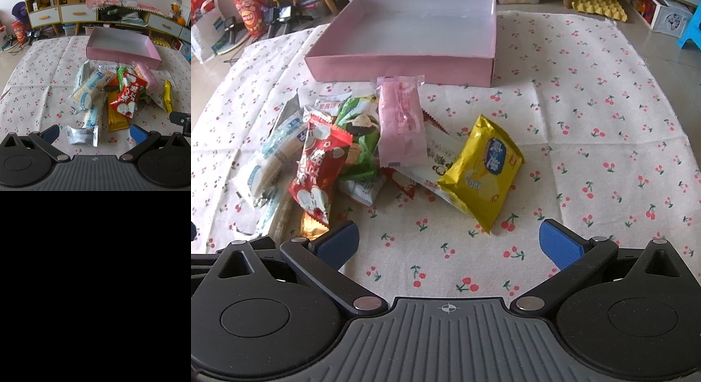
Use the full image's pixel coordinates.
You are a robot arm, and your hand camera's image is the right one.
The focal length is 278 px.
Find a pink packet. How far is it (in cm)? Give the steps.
Location: (401, 122)
Opposite edges: (379, 122), (423, 121)
Span in pixels = √((423 - 379)² + (122 - 121)²) = 44 px
Real span ≈ 3.7 cm
Depth = focal length · real span / span in pixels = 278 · 3.7 / 44 = 23.4 cm
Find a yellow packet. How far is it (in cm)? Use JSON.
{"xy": [482, 173], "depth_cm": 22.6}
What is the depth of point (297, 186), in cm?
20.5
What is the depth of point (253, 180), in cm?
22.0
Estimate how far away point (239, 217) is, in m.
0.246
